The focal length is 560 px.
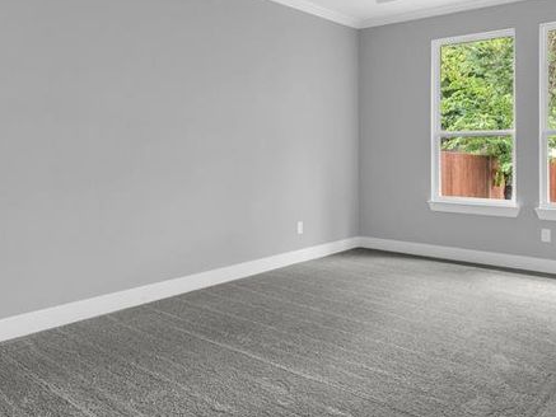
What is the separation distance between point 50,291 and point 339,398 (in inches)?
79.4

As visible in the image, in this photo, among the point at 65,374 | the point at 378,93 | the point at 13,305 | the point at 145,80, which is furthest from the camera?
the point at 378,93

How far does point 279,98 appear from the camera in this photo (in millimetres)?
5310

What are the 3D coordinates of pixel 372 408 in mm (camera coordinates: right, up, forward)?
(416, -867, 2572)

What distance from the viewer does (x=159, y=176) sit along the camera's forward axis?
4.28 metres

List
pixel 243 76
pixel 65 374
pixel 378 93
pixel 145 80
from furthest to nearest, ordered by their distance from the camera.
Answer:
1. pixel 378 93
2. pixel 243 76
3. pixel 145 80
4. pixel 65 374

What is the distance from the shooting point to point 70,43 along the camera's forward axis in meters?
3.62

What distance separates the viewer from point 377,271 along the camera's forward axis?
207 inches

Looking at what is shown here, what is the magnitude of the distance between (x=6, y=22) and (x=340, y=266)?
3.55 m

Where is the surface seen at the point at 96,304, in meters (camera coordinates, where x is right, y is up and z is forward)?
(-1.23, -0.63, 3.90)

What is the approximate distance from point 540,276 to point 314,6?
335 cm

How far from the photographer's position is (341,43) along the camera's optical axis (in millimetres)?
6069

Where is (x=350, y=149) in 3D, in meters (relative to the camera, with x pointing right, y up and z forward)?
(0.83, 0.68, 6.30)

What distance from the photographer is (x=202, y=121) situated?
4584mm

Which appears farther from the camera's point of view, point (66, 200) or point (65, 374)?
point (66, 200)

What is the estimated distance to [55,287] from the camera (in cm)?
368

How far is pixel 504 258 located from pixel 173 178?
128 inches

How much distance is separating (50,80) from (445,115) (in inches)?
156

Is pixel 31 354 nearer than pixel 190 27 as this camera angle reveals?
Yes

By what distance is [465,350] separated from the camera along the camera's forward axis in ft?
10.7

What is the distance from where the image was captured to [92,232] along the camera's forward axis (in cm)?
386

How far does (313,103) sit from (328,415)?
12.4ft

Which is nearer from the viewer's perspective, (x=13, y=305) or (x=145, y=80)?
(x=13, y=305)
